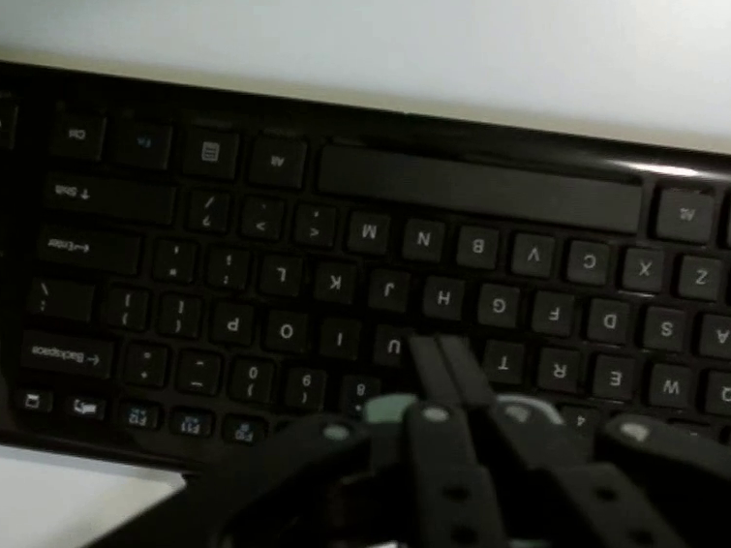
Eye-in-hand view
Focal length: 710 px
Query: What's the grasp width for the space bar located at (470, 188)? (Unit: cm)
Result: 1.7 centimetres
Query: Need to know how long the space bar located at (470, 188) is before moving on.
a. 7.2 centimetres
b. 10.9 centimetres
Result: b
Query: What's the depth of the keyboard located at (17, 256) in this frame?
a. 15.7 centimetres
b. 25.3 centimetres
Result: b
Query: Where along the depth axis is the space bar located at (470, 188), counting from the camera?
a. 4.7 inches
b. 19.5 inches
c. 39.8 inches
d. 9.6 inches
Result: d
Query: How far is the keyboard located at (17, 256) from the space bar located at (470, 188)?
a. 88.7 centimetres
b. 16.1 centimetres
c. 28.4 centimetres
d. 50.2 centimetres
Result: b
